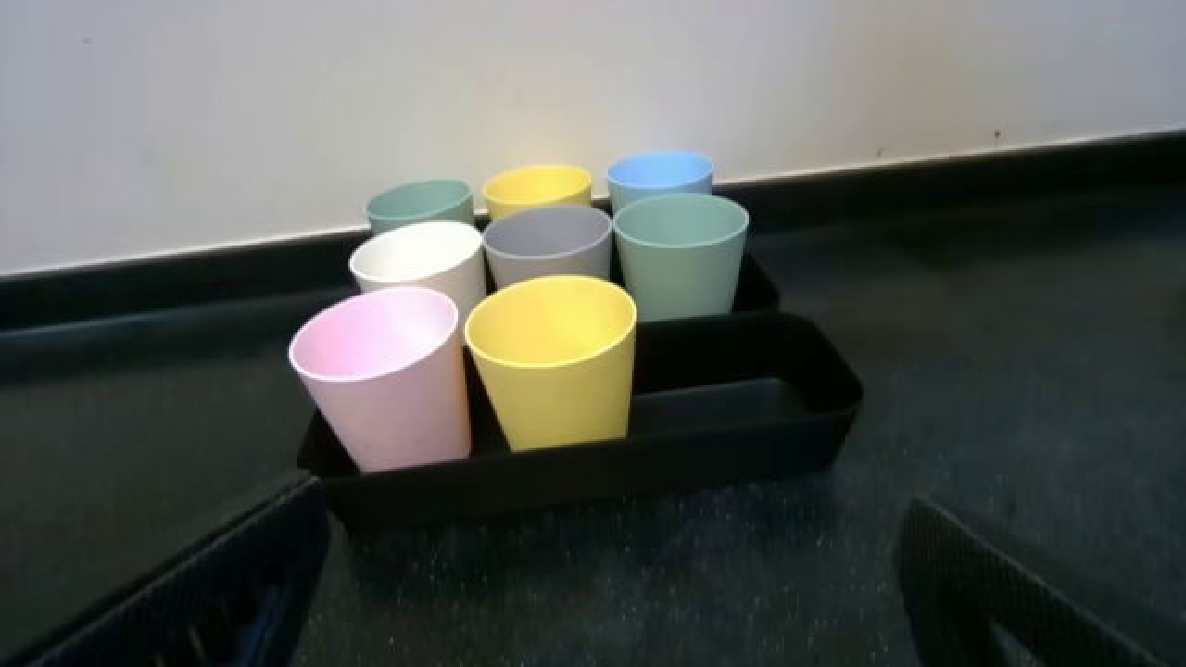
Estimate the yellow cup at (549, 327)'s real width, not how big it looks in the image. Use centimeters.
6.4 centimeters.

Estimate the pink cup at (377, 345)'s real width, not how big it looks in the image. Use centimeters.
6.3 centimeters.

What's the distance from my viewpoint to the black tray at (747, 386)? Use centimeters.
34.3 centimeters.

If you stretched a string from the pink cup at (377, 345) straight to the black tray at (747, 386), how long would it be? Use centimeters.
20.3 centimeters.

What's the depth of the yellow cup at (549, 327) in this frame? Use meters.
0.300 meters.

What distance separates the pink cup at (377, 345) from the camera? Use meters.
0.298 meters.

